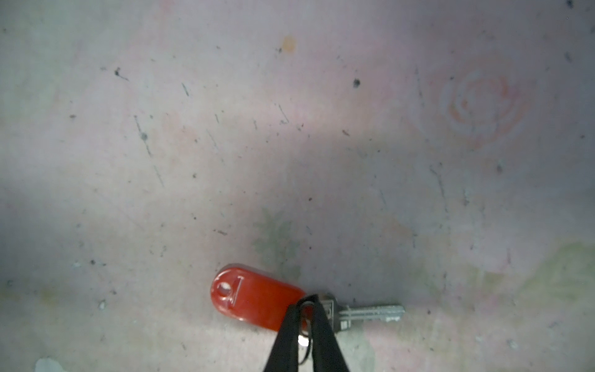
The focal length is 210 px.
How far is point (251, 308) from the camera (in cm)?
9.8
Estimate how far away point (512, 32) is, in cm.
9.0
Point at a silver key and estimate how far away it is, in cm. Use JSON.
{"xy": [341, 315], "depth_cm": 10.2}
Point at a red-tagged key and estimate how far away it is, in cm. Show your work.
Location: (251, 297)
Endpoints: (245, 321), (264, 275)
Span in pixels = √((264 − 245)² + (321 − 275)²) = 50 px
Physical span ≈ 2.2 cm
Distance from the camera = focal length × physical span ÷ span in pixels = 210 × 2.2 ÷ 50 = 9.2 cm
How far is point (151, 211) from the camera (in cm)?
9.6
